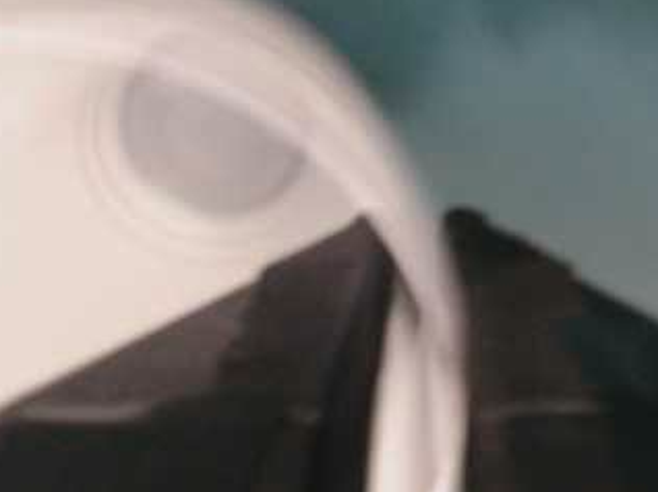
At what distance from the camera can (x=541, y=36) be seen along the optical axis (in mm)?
190

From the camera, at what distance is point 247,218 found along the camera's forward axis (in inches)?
7.13

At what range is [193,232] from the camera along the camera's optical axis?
0.180 meters

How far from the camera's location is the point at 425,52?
194mm

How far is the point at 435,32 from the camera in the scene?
19.2 cm

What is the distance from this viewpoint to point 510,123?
7.67 inches

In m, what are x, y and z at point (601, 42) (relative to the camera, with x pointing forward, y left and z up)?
(0.188, -0.040, 0.030)

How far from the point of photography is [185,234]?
179 millimetres

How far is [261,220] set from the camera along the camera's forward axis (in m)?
0.181

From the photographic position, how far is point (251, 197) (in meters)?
0.180
